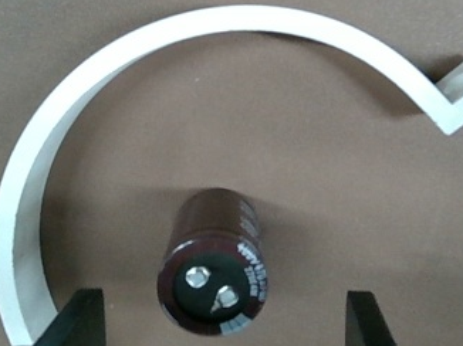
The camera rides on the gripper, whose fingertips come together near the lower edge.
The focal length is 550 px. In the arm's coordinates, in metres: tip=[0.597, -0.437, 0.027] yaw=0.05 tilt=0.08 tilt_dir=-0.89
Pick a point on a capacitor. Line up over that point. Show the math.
Capacitor: pixel (215, 263)
Going straight down, the gripper lands at: (225, 284)
Gap right in the picture: about -0.002 m
Gap up in the picture: about 0.028 m
Picture right, in the arm's axes = (cos(yaw), sin(yaw)) = (cos(0.05), sin(0.05)) = (0.999, 0.050)
Picture up, in the arm's axes = (-sin(yaw), cos(yaw)) = (-0.050, 0.999)
Move = gap right * picture right + gap up * picture up = -0.002 * (0.999, 0.050) + 0.028 * (-0.050, 0.999) = (-0.003, 0.028) m
New position = tip + move = (0.597, -0.437) + (-0.003, 0.028) = (0.594, -0.409) m
Length of the move = sqrt((-0.003)^2 + 0.028^2) = 0.028 m
Lined up before moving (within 0.02 m)? 0.028 >= 0.02, so no
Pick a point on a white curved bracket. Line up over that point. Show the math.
White curved bracket: pixel (91, 75)
Going straight down, the gripper lands at: (225, 284)
Gap right in the picture: about -0.036 m
Gap up in the picture: about 0.078 m
Picture right, in the arm's axes = (cos(yaw), sin(yaw)) = (cos(0.05), sin(0.05)) = (0.999, 0.050)
Picture up, in the arm's axes = (-sin(yaw), cos(yaw)) = (-0.050, 0.999)
Move = gap right * picture right + gap up * picture up = -0.036 * (0.999, 0.050) + 0.078 * (-0.050, 0.999) = (-0.040, 0.076) m
New position = tip + move = (0.597, -0.437) + (-0.040, 0.076) = (0.557, -0.361) m
Length of the move = sqrt((-0.040)^2 + 0.076^2) = 0.086 m
Lined up before moving (within 0.02 m)? 0.086 >= 0.02, so no
